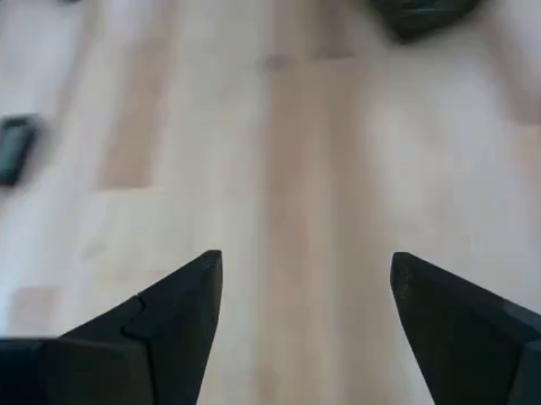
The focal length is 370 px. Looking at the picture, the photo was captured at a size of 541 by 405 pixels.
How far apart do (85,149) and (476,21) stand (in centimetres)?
34.8

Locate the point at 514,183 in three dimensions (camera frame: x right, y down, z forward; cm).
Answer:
(16.1, -1.2, 24.1)

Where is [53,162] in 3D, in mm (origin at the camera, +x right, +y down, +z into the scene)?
(-181, -33, 307)

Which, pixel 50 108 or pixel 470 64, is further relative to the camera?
pixel 50 108

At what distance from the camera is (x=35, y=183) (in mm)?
300

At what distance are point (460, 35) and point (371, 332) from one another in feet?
0.84

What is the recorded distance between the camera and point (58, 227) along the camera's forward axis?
0.909 ft

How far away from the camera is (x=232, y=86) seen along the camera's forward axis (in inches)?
12.47

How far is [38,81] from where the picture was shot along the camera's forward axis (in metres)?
0.36

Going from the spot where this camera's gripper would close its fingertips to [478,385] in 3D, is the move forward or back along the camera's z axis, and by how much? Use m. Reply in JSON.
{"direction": "back", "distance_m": 0.041}

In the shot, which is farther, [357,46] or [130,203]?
[357,46]

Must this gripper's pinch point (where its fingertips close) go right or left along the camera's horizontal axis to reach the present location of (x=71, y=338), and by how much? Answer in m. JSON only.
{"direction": "left", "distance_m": 0.043}

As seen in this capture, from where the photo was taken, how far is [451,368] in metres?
0.08

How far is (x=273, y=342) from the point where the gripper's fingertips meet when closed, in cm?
12.7

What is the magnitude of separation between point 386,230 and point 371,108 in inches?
4.00

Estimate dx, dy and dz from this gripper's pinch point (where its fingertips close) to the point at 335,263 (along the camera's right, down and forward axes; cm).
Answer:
(3.0, 2.0, 12.5)

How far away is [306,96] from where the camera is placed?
300 mm

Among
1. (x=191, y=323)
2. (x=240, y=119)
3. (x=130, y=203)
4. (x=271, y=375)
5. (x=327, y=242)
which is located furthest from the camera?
(x=240, y=119)

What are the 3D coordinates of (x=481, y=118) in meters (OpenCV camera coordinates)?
(0.154, -0.061, 0.266)

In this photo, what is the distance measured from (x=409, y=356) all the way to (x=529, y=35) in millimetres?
273

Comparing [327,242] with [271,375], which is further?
[327,242]

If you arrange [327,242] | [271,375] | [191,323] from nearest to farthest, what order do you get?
[191,323] < [271,375] < [327,242]

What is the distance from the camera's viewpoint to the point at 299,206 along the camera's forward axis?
0.26 meters

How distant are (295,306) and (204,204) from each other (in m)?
0.10

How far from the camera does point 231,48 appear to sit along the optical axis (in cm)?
33.8

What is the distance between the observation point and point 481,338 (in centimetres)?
6.7

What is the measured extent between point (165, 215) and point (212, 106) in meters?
0.10
